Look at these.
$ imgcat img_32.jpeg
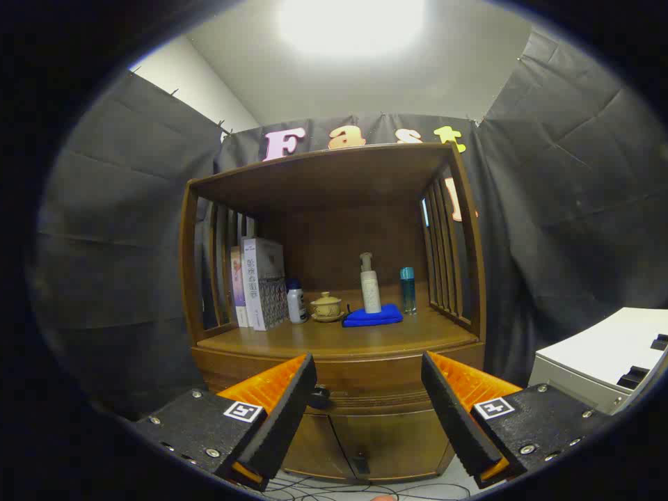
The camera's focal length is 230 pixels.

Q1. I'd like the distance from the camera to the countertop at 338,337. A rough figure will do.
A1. Around 17 inches

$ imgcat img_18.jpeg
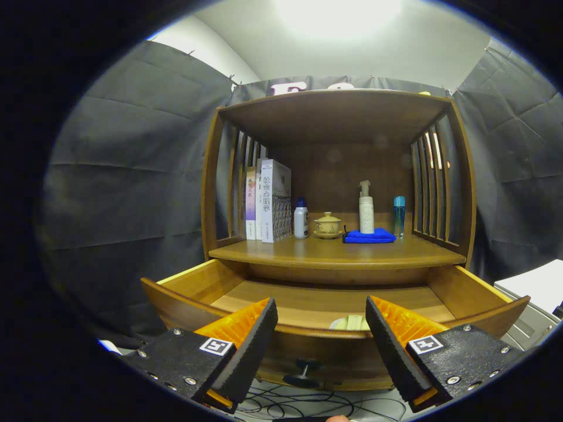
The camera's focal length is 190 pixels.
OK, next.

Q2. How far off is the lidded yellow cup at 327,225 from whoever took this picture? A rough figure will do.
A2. Around 21 inches

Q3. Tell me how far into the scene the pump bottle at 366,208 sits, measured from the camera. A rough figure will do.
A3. Around 21 inches

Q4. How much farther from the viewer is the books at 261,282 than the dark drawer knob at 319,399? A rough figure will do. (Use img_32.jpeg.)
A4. Around 9 inches

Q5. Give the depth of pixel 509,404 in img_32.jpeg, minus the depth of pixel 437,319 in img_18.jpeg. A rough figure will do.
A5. -6 inches

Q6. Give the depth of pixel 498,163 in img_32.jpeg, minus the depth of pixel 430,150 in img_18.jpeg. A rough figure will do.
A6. 22 inches

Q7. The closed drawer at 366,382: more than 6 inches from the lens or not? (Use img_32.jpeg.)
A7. Yes

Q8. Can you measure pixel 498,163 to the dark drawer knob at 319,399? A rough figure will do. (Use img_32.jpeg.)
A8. Around 57 inches

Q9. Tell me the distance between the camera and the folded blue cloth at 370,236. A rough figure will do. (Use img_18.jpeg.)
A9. Around 18 inches

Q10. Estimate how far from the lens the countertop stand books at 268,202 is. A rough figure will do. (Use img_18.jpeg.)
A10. Around 20 inches

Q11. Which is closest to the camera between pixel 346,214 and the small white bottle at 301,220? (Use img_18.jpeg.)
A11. The small white bottle at 301,220

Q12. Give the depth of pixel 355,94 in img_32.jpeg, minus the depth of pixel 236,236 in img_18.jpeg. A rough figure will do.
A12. 46 inches

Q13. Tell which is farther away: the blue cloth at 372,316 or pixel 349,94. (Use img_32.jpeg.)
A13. Pixel 349,94

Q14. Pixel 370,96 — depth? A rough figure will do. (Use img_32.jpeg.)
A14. Around 66 inches

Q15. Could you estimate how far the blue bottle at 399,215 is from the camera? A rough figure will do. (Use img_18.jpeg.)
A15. Around 19 inches

